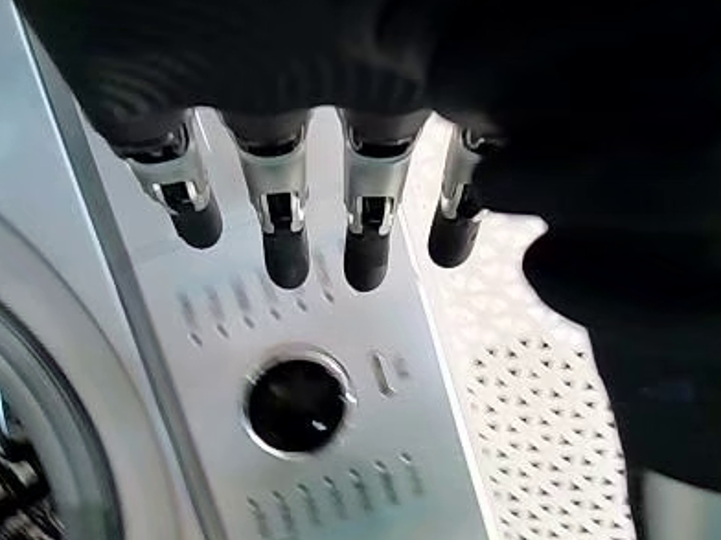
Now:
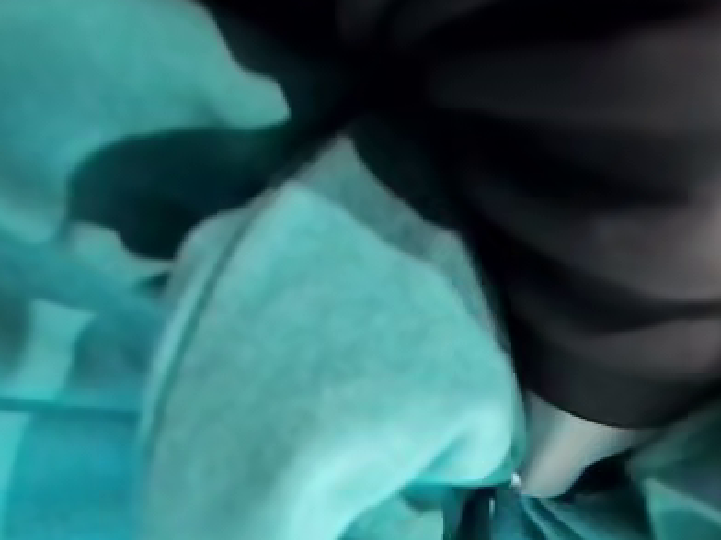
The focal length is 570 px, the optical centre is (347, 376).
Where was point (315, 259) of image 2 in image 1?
out of view
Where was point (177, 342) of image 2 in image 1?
out of view
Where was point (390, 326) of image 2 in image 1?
out of view
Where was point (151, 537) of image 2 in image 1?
out of view
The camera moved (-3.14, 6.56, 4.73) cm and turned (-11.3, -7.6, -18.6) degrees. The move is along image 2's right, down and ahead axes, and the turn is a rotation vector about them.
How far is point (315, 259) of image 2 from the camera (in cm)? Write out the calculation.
In image 1: out of view, so can't triangulate
Depth ≈ 8.1 cm
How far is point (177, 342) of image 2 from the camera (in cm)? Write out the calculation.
In image 1: out of view, so can't triangulate
Depth ≈ 7.7 cm
